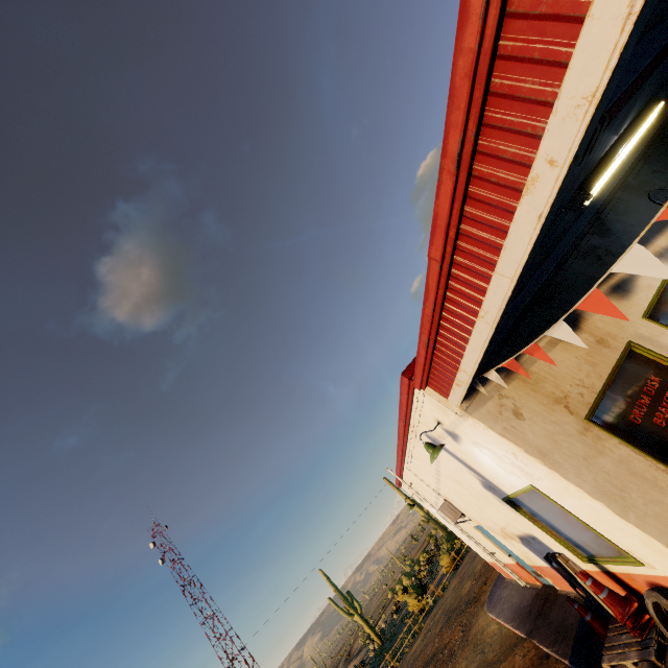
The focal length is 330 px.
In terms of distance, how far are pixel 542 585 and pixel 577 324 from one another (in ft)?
27.8

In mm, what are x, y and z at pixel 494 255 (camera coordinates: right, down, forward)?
(1353, -665, 2820)

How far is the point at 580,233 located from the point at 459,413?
4497 millimetres

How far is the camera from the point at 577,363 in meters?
5.43

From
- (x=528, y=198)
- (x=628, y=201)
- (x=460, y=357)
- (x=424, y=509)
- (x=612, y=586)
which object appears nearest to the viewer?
(x=528, y=198)

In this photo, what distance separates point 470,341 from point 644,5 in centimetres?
287

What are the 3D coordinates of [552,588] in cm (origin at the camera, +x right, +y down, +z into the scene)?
(586, 681, 895)

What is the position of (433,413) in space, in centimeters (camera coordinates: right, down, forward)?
(184, 147, 617)

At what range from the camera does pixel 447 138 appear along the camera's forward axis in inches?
90.0

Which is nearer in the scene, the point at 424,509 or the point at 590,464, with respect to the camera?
the point at 590,464

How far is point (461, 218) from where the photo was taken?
278cm

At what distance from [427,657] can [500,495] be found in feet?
48.2

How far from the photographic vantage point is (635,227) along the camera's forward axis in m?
6.79

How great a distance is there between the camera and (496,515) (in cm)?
785

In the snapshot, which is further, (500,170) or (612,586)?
(612,586)

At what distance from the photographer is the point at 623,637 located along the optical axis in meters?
5.47

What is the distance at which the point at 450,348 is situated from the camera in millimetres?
4281

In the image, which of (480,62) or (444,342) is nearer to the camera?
(480,62)

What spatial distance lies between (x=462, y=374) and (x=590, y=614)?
5.87 m

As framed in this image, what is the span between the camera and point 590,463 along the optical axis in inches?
182

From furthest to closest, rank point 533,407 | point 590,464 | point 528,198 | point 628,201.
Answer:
point 628,201
point 533,407
point 590,464
point 528,198

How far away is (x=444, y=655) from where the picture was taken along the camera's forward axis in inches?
530

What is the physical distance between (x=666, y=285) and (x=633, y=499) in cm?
406
